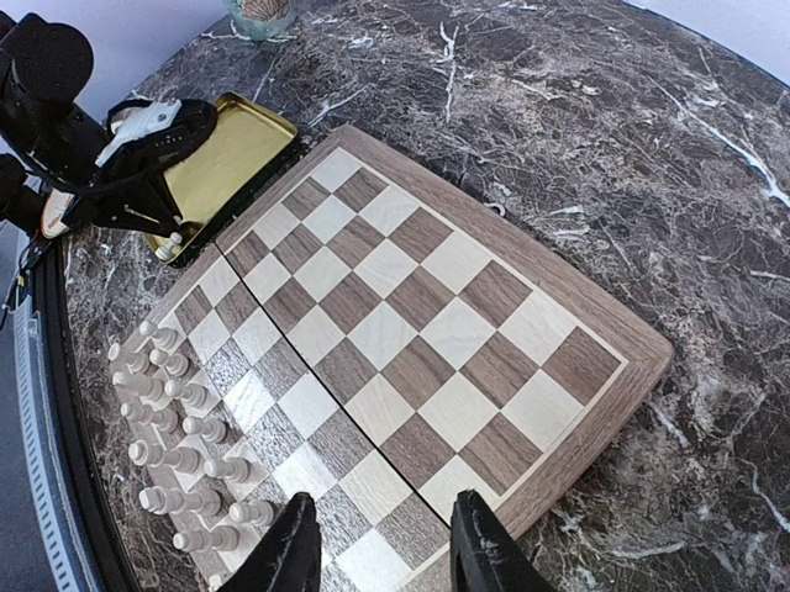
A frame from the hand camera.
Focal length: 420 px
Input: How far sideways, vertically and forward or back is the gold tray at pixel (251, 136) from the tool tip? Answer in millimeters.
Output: Reaching the gold tray at pixel (251, 136) means the fingers travel 137 mm to the left, 65 mm up and 367 mm forward.
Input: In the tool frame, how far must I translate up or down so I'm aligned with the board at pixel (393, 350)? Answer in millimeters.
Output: The up/down offset of the board at pixel (393, 350) from the tool axis, in the gripper's own frame, is 39 mm down.
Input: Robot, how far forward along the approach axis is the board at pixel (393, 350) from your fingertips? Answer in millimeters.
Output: For the fingertips to be even with the board at pixel (393, 350), the arm must advance 133 mm.
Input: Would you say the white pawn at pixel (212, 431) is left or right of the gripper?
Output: To line up with the white pawn at pixel (212, 431), the gripper must shift left.
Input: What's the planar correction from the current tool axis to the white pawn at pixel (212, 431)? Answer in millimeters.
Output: Aligning the claw with the white pawn at pixel (212, 431) in the gripper frame takes 105 mm to the left and 88 mm down.
